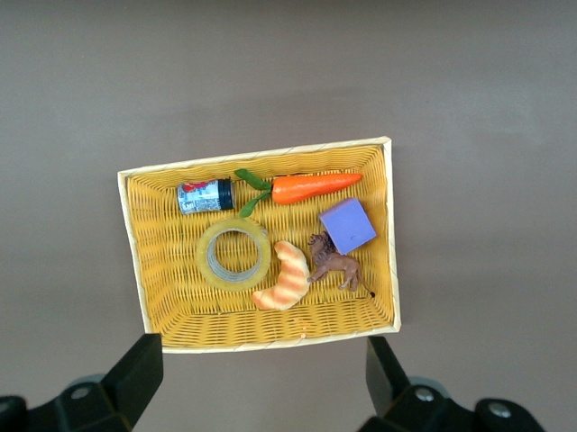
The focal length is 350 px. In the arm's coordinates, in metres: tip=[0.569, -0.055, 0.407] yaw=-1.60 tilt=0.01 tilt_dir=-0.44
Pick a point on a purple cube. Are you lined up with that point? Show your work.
Purple cube: pixel (345, 220)
Going straight down, the gripper lands at: (281, 226)
Offset right in the image ≈ 0.097 m
Offset up in the image ≈ 0.014 m
Image right, in the arm's axes = (cos(yaw), sin(yaw)) = (cos(-1.60), sin(-1.60)) = (-0.029, -1.000)
Image up, in the arm's axes = (-sin(yaw), cos(yaw)) = (1.000, -0.029)
Move = offset right × image right + offset up × image up = 0.097 × (-0.029, -1.000) + 0.014 × (1.000, -0.029) = (0.011, -0.097) m
Target = tip + move = (0.569, -0.055) + (0.011, -0.097) = (0.580, -0.152) m
Distance to move = √(0.011² + (-0.097)²) = 0.098 m
Lined up (within 0.02 m)? 0.098 ≥ 0.02, so no
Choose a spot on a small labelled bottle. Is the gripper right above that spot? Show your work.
Small labelled bottle: pixel (213, 195)
Going straight down, the gripper lands at: (281, 226)
Offset right in the image ≈ -0.098 m
Offset up in the image ≈ 0.053 m
Image right, in the arm's axes = (cos(yaw), sin(yaw)) = (cos(-1.60), sin(-1.60)) = (-0.029, -1.000)
Image up, in the arm's axes = (-sin(yaw), cos(yaw)) = (1.000, -0.029)
Move = offset right × image right + offset up × image up = -0.098 × (-0.029, -1.000) + 0.053 × (1.000, -0.029) = (0.056, 0.096) m
Target = tip + move = (0.569, -0.055) + (0.056, 0.096) = (0.625, 0.041) m
Distance to move = √(0.056² + 0.096²) = 0.111 m
Lined up (within 0.02 m)? 0.111 ≥ 0.02, so no
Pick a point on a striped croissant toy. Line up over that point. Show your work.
Striped croissant toy: pixel (291, 287)
Going straight down, the gripper lands at: (281, 226)
Offset right in the image ≈ 0.016 m
Offset up in the image ≈ -0.092 m
Image right, in the arm's axes = (cos(yaw), sin(yaw)) = (cos(-1.60), sin(-1.60)) = (-0.029, -1.000)
Image up, in the arm's axes = (-sin(yaw), cos(yaw)) = (1.000, -0.029)
Move = offset right × image right + offset up × image up = 0.016 × (-0.029, -1.000) + (-0.092) × (1.000, -0.029) = (-0.092, -0.013) m
Target = tip + move = (0.569, -0.055) + (-0.092, -0.013) = (0.477, -0.068) m
Distance to move = √((-0.092)² + (-0.013)²) = 0.093 m
Lined up to begin with (within 0.02 m)? 0.093 ≥ 0.02, so no
